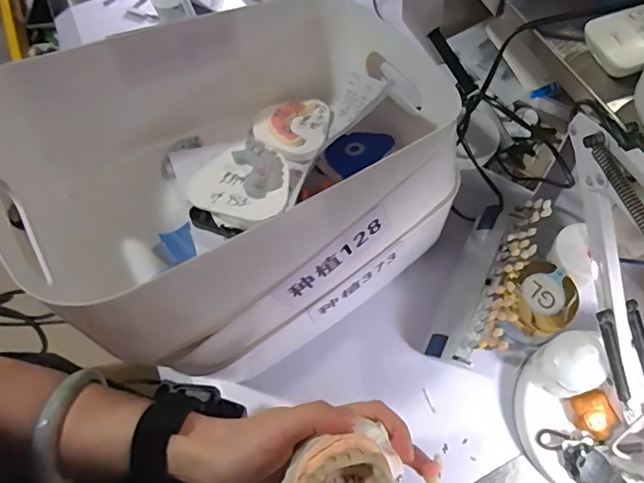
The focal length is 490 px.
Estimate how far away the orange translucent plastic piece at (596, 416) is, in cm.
42.4
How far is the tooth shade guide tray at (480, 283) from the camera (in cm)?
48.3
